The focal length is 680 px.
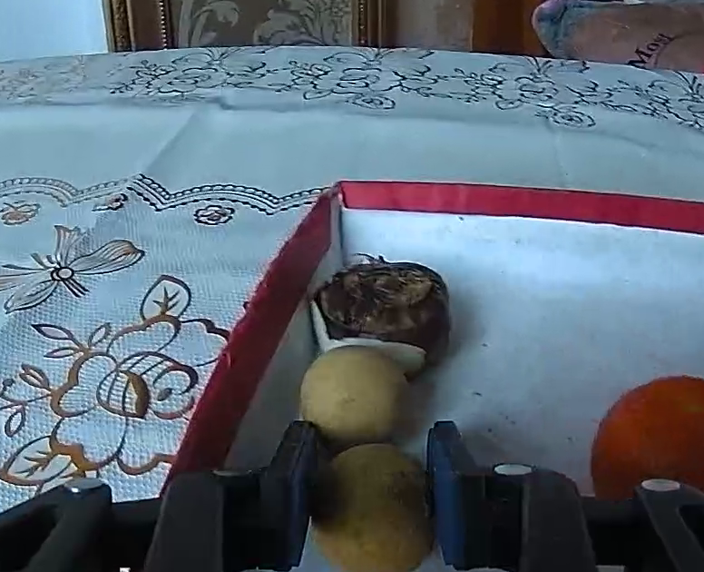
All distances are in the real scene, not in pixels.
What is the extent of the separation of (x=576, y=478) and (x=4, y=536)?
0.458 feet

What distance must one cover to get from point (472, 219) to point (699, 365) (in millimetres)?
93

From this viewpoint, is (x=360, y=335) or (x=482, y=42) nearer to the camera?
(x=360, y=335)

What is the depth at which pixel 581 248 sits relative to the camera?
0.233 metres

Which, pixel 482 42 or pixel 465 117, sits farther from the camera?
pixel 482 42

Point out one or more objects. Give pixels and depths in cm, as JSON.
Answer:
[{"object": "red tray", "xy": [650, 208], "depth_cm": 22.8}, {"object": "yellow fruit", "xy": [374, 512], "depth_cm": 12.9}]

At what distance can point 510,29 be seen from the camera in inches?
41.89

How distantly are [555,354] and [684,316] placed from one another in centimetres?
5.5

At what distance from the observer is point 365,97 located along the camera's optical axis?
1.347ft

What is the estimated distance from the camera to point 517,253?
23.7 cm

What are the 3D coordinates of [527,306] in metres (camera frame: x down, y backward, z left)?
(0.007, -0.229, -0.060)

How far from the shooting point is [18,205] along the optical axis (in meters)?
0.307

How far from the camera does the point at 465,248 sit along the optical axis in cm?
23.9

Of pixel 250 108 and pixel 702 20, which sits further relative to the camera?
pixel 702 20

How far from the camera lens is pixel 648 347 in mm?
209

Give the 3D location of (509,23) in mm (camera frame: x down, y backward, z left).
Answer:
(-440, -1061, -263)

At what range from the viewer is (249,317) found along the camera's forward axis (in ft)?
0.580

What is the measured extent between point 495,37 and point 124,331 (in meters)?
1.024
